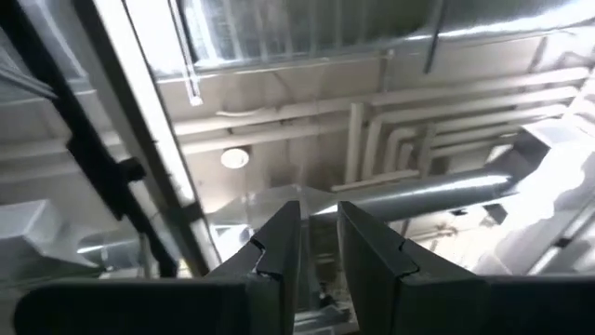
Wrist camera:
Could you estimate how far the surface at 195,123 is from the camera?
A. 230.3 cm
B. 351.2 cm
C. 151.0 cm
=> A.
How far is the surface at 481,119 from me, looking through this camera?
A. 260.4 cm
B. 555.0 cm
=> A.
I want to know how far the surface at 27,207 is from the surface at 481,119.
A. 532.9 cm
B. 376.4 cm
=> B.
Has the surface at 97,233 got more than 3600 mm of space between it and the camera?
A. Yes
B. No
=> B.
